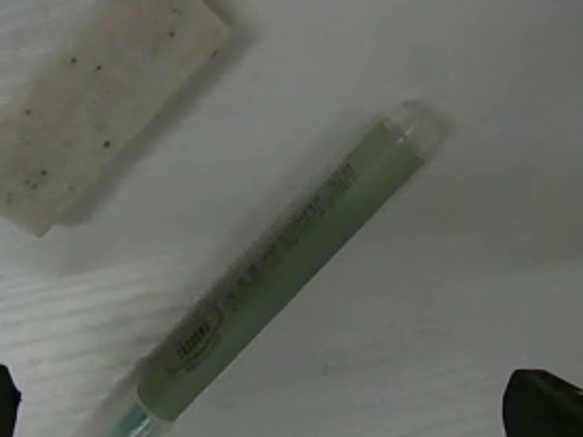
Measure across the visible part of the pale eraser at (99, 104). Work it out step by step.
Real size ≈ 1.9 cm
Edges: (50, 59), (133, 136)
Size in the image = √((133 − 50)² + (136 − 59)²) = 113 px
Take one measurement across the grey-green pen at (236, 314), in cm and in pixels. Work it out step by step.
Real size ≈ 1.3 cm
Edges: (211, 290), (257, 334)
Size in the image = √((257 − 211)² + (334 − 290)²) = 64 px
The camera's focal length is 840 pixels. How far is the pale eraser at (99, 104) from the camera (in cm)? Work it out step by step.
Depth = focal length × real size ÷ size in the image = 840 × 1.9 ÷ 113 = 14.1 cm
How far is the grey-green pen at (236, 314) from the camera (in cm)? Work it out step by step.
Depth = focal length × real size ÷ size in the image = 840 × 1.3 ÷ 64 = 17.1 cm
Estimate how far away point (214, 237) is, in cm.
16.6
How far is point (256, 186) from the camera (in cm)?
16.2
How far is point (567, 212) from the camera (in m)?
0.166
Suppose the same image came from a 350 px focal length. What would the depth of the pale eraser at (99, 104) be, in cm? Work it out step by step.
Depth = focal length × real size ÷ size in the image = 350 × 1.9 ÷ 113 = 5.9 cm
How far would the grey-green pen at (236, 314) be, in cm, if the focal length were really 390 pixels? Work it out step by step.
Depth = focal length × real size ÷ size in the image = 390 × 1.3 ÷ 64 = 7.9 cm
